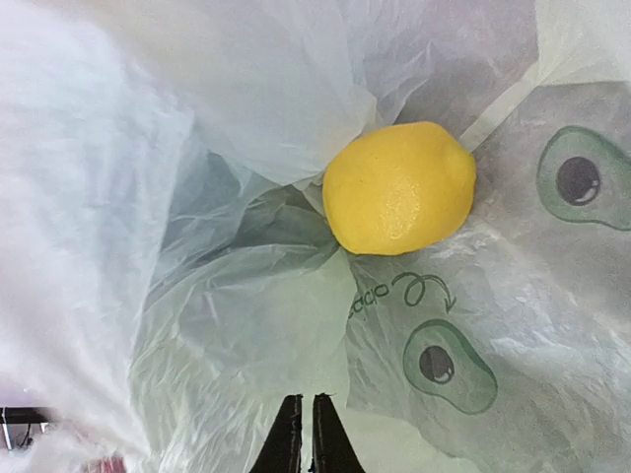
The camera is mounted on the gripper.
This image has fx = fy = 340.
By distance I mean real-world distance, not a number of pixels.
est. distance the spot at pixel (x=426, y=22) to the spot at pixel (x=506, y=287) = 7 in
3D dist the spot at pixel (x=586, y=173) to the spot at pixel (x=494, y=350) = 4 in
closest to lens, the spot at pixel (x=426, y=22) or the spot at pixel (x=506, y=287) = the spot at pixel (x=506, y=287)
